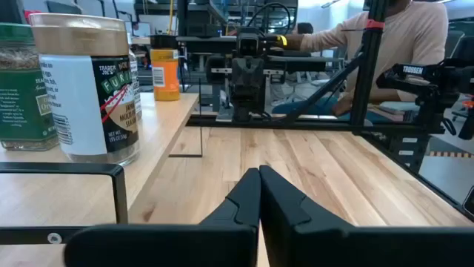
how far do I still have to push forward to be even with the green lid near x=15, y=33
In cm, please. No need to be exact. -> 12 centimetres.
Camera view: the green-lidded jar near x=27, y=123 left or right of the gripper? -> Left.
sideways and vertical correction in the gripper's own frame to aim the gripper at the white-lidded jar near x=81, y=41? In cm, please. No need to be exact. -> Left 12 centimetres, then up 6 centimetres.
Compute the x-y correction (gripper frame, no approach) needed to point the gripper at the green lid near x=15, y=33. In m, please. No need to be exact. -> Left 0.20 metres, then up 0.07 metres.
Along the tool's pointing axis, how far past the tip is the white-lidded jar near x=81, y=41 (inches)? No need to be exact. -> 3 inches.
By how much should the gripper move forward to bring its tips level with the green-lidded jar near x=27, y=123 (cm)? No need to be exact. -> 10 centimetres.
